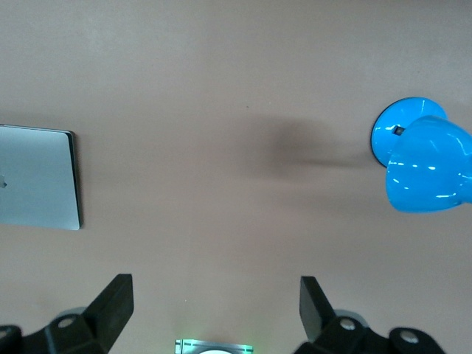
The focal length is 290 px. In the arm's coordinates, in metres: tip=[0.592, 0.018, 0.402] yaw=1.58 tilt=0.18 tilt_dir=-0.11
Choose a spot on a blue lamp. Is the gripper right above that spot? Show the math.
Blue lamp: at (421, 164)
Going straight down, the gripper lands at: (234, 147)
Gap right in the picture ≈ 0.212 m
Gap up in the picture ≈ 0.026 m (as if seen from straight overhead; perspective puts the point's pixel below the landing spot)
Picture right, in the arm's axes = (cos(yaw), sin(yaw)) = (cos(1.58), sin(1.58)) = (-0.009, 1.000)
Picture up, in the arm's axes = (-sin(yaw), cos(yaw)) = (-1.000, -0.009)
Move = gap right * picture right + gap up * picture up = 0.212 * (-0.009, 1.000) + 0.026 * (-1.000, -0.009) = (-0.028, 0.212) m
New position = tip + move = (0.592, 0.018) + (-0.028, 0.212) = (0.564, 0.230) m
Distance to move = sqrt((-0.028)^2 + 0.212^2) = 0.214 m
Lined up (within 0.02 m)? 0.214 >= 0.02, so no
